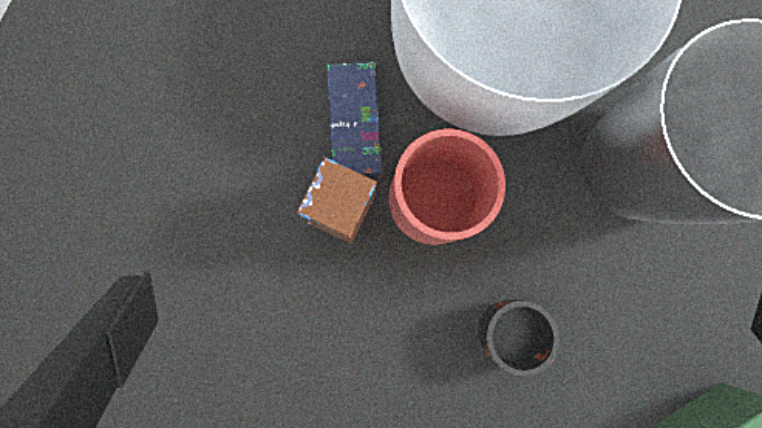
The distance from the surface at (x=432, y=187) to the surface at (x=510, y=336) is 4.0 inches.
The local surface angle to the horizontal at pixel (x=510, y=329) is 0°.
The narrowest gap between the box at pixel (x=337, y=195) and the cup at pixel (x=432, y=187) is 0.4 inches.
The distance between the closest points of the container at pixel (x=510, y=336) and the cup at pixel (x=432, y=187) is 1.7 inches.
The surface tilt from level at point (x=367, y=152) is 0°.
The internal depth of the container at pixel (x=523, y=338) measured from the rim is 1.1 inches.
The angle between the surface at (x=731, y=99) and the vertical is 5°.
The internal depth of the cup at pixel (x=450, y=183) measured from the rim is 2.7 inches.
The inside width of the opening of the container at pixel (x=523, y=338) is 1.4 inches.
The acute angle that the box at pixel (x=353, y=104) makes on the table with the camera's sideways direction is 86°.
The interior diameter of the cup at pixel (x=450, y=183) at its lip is 2.0 inches.
